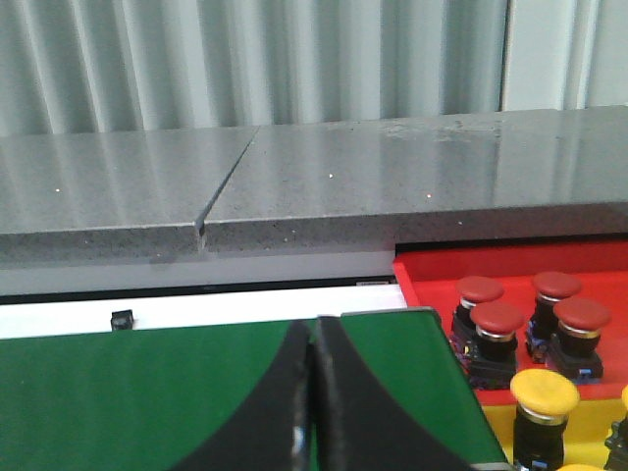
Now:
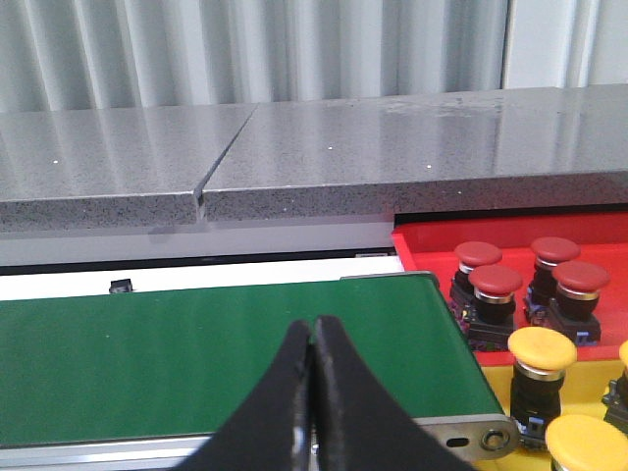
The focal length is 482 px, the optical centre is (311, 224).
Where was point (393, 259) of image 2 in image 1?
[394, 288]
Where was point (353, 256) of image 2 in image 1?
[354, 284]
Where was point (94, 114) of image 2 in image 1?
[96, 138]
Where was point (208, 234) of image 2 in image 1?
[209, 262]
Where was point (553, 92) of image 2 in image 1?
[552, 115]
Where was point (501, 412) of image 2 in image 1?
[504, 459]
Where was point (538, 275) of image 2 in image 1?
[539, 309]
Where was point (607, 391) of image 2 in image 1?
[610, 433]
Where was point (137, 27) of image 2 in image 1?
[140, 52]
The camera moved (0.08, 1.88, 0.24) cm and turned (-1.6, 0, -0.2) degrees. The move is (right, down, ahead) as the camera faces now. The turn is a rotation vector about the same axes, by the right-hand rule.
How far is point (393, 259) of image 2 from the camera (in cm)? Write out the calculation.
Same point in image 1: (394, 288)
Lens distortion: small
Corrected for the turn = (394, 288) rotated by (1.6, 0, 0.2) degrees = (394, 275)
Disparity in y = 275 - 259 = 16 px
Pixels from centre = 275 - 224 = 51 px
Depth = (focal length × move down - pixels from centre × move ahead) / disparity = (482 × 1.88 - 51 × 0.24) / 16 = (906.16 - 12.24) / 16 = 893.92 / 16 = 55.9 cm
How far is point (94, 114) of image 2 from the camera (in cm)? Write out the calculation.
Same point in image 1: (96, 138)
Lens distortion: small
Corrected for the turn = (96, 138) rotated by (1.6, 0, 0.2) degrees = (95, 123)
Disparity in y = 123 - 114 = 9 px, too small to triangulate
Depth by eye ≈ 105.2 cm
